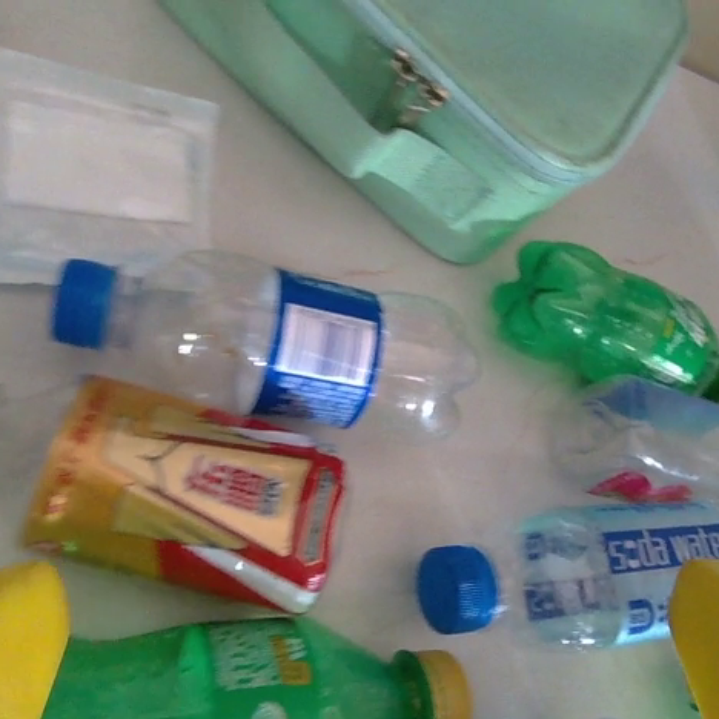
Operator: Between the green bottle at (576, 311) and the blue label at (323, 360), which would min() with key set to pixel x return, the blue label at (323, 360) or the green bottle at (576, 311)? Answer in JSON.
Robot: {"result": "the blue label"}
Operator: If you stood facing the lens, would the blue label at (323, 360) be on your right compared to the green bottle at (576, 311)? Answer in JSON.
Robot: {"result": "yes"}
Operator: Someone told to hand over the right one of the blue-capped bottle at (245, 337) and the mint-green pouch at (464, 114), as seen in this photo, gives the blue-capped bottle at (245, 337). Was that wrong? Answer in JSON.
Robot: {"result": "yes"}
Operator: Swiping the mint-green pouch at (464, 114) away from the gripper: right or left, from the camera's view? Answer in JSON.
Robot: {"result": "right"}
